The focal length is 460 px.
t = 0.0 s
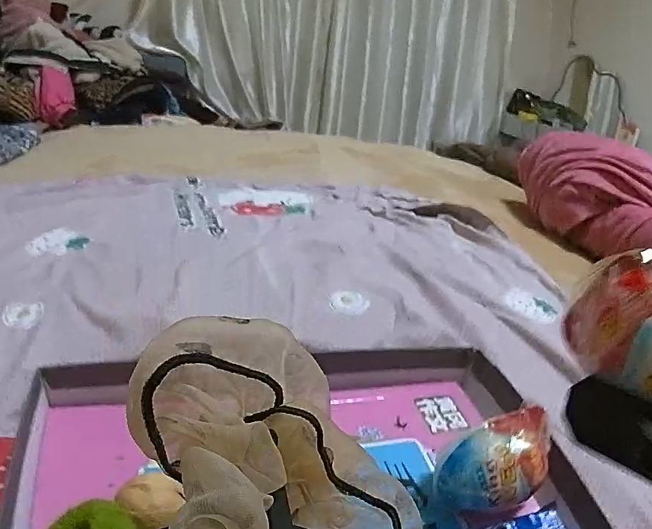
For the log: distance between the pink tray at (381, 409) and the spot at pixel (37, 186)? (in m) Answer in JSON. {"estimate_m": 0.614}
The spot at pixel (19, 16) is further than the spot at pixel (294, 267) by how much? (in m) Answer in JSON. {"estimate_m": 0.811}
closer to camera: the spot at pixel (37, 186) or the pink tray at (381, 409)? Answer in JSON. {"estimate": "pink tray at (381, 409)"}
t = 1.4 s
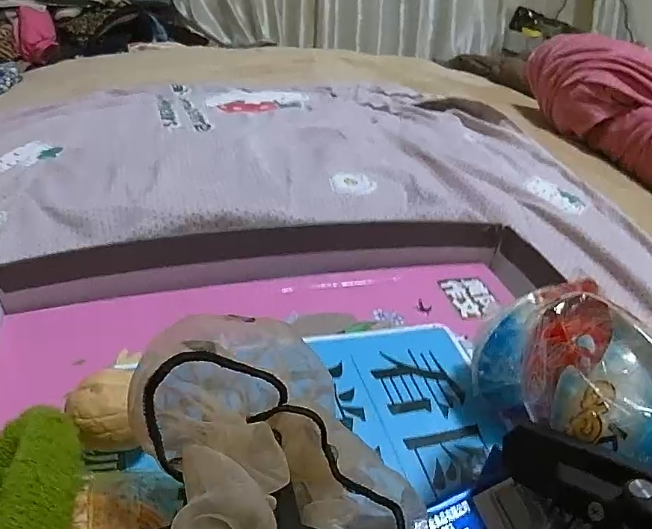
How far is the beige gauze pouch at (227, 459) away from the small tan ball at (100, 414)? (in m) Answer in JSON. {"estimate_m": 0.071}
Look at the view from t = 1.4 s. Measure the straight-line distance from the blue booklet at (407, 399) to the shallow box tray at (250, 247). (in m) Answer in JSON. {"estimate_m": 0.110}
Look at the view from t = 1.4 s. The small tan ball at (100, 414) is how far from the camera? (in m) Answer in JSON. {"estimate_m": 0.134}
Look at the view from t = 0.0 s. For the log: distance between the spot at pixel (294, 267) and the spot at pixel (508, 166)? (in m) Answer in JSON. {"estimate_m": 1.239}
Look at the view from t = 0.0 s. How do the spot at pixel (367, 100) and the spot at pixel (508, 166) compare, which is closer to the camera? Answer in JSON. {"estimate": "spot at pixel (508, 166)"}
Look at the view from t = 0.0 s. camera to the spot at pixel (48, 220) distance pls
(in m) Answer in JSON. {"estimate_m": 0.478}
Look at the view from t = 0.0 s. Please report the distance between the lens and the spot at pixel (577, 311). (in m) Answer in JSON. {"estimate_m": 0.121}
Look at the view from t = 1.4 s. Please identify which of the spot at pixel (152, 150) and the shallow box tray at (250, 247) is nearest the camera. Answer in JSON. {"estimate": "shallow box tray at (250, 247)"}
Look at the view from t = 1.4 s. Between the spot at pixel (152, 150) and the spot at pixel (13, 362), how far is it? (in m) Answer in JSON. {"estimate_m": 0.252}
